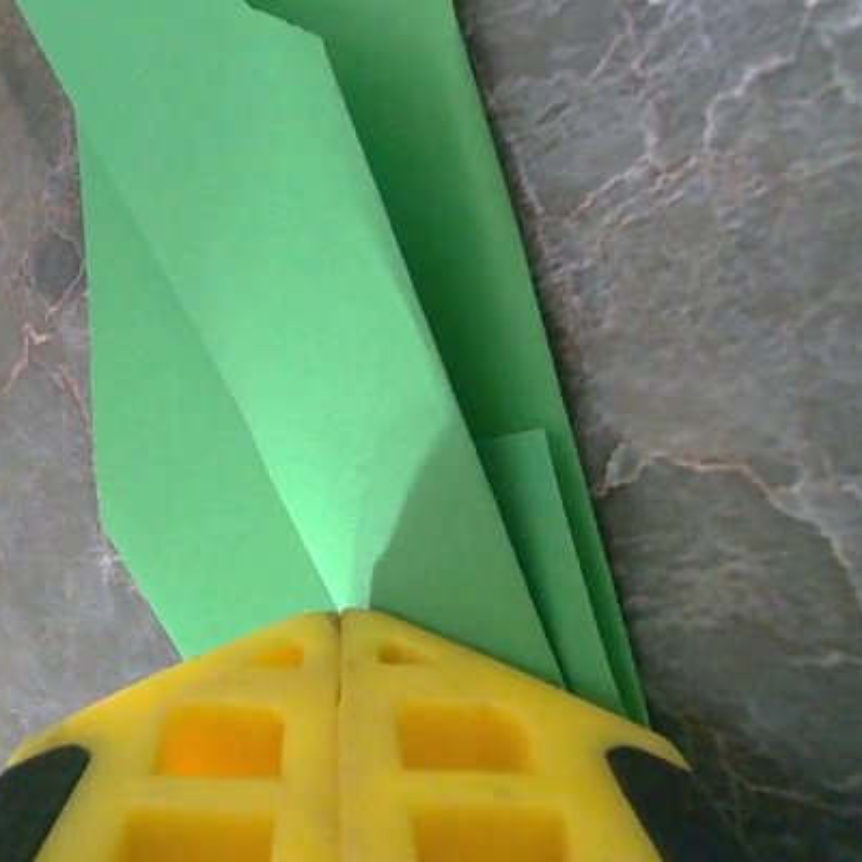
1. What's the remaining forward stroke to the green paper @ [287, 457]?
2.1 cm.
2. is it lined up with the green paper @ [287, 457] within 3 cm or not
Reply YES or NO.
YES.
